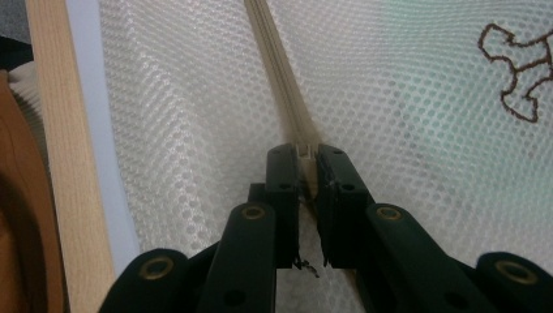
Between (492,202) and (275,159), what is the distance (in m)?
0.101

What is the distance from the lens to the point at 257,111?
0.114 metres

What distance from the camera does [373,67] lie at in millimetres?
137

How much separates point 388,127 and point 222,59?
0.276 feet

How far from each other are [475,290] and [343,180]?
37mm

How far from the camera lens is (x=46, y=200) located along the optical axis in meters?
0.166

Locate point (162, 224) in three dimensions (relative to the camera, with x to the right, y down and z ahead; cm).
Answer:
(-3.8, 2.3, 9.5)

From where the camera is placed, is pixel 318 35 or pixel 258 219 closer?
pixel 258 219

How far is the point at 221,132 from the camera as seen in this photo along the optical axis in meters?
0.108

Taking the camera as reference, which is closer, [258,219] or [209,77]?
[258,219]

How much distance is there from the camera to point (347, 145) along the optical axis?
0.399 ft

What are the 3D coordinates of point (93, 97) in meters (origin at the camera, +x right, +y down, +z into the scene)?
(-0.089, -0.029, 0.137)

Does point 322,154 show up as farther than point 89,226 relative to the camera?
No

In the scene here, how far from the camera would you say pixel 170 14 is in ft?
0.466

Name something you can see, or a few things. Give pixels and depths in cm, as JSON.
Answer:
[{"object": "zipper", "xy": [277, 72], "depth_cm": 12.4}]

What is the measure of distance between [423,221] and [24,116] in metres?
0.232

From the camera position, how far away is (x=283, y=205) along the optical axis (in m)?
0.076

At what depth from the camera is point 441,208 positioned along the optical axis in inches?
4.70
